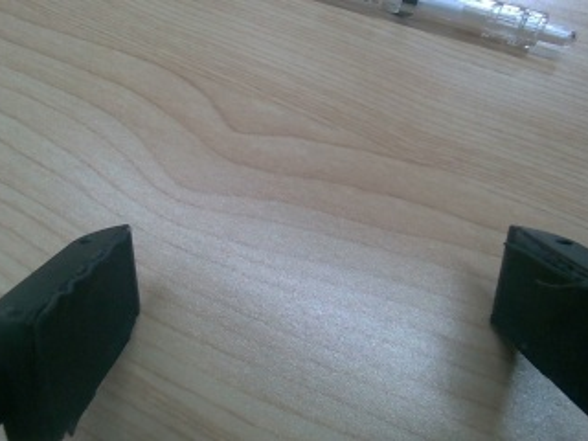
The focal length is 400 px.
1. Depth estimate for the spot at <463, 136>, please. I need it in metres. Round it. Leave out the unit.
0.12
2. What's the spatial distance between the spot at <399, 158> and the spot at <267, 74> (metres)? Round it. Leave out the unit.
0.05
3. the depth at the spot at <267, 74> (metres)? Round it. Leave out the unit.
0.13
